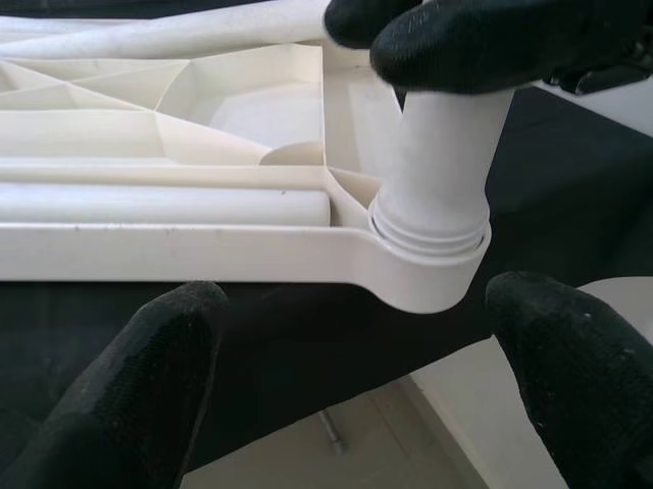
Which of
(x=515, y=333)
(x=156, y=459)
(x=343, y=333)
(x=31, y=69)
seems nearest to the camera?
(x=156, y=459)

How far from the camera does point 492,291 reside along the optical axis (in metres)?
0.10

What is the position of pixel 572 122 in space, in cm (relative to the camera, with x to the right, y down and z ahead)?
(23.6, -11.8, 39.9)

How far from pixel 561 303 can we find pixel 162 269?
0.629 feet

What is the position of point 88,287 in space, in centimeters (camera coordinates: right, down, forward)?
(-13.1, 2.4, 22.4)

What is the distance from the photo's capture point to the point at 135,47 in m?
0.39

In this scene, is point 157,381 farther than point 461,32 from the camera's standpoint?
No

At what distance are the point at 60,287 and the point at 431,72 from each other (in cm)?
22.3

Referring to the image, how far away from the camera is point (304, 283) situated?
0.747ft

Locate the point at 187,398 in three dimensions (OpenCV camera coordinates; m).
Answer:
(-0.026, 0.028, 0.075)

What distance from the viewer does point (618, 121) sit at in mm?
386

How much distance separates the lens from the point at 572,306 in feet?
0.25

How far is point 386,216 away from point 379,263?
0.03 m

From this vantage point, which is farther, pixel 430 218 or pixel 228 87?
pixel 228 87

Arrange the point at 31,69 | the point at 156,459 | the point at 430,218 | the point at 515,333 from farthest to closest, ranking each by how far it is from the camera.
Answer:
the point at 31,69 > the point at 430,218 > the point at 515,333 > the point at 156,459

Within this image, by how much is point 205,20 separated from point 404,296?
0.33 metres

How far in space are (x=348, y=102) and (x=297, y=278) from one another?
22.7 centimetres

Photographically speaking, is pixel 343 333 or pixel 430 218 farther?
pixel 343 333

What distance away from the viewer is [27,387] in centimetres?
19.2

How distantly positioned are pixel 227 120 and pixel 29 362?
0.772 ft

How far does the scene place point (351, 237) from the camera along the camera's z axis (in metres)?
0.21

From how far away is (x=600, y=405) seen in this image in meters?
0.06

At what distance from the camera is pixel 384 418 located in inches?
35.17
